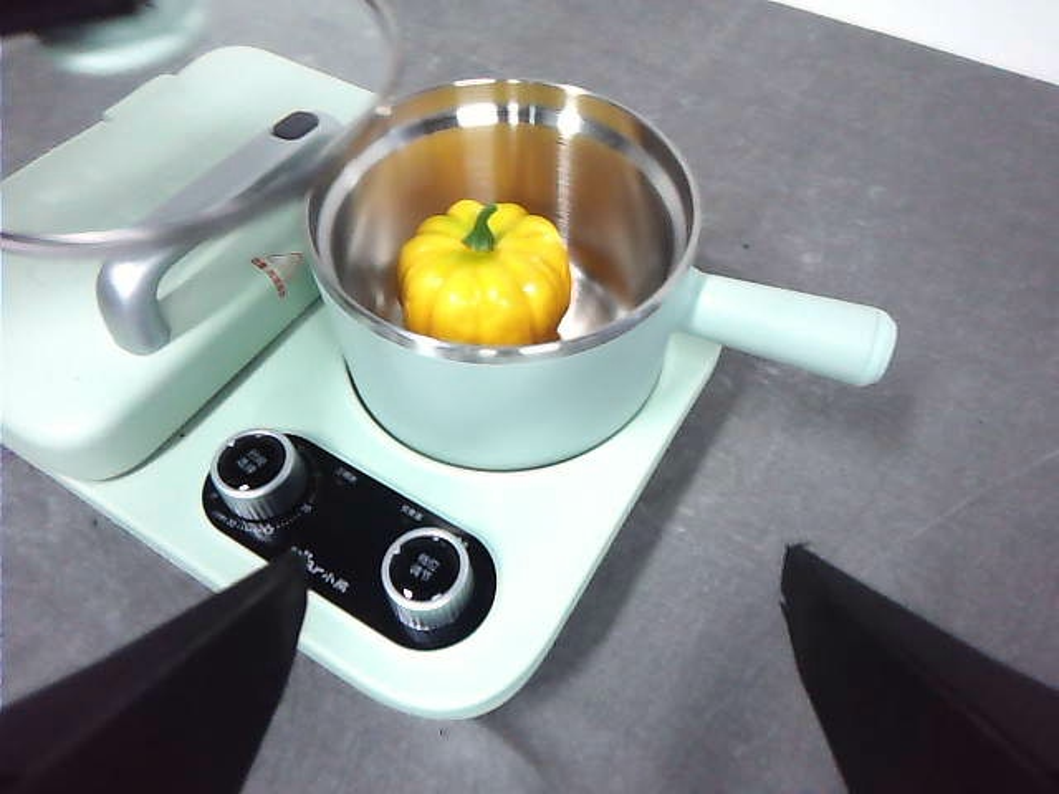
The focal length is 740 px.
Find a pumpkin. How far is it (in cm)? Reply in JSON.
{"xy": [483, 273], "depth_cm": 32.2}
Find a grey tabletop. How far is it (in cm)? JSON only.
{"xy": [927, 498], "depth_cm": 38.1}
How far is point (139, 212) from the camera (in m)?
0.361
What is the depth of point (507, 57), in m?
0.597
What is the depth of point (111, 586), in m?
0.347
